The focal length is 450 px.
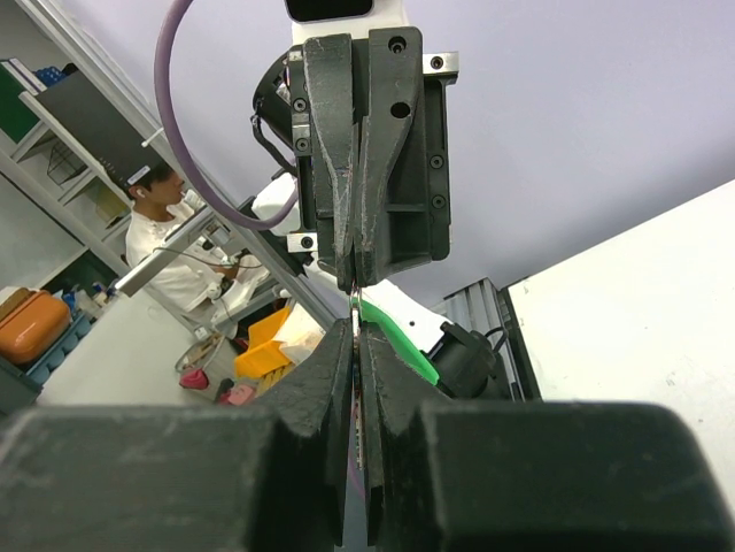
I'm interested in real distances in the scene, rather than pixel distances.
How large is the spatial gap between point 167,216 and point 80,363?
115.1cm

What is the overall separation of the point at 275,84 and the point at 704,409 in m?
0.501

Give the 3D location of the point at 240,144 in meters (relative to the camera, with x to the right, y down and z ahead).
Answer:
(-0.197, -0.206, 0.715)

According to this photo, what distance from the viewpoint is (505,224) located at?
2.515 ft

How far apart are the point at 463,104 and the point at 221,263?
3.406 ft

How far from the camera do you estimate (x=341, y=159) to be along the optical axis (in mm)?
164

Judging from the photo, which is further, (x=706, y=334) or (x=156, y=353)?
(x=156, y=353)

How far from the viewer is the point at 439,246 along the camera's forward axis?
0.675 ft

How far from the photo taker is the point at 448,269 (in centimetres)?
82.6

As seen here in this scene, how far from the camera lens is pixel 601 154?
0.689m

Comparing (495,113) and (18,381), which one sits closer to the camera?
(495,113)

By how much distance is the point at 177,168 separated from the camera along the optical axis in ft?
2.373

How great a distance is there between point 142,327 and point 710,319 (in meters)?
2.777

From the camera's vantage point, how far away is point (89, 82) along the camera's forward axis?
806 millimetres

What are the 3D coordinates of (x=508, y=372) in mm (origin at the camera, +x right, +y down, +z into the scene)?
(204, 139, 643)

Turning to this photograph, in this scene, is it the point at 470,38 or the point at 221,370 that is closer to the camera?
the point at 470,38

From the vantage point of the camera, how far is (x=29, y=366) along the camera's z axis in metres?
2.053

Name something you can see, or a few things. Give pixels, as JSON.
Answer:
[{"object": "keyring", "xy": [357, 346]}]
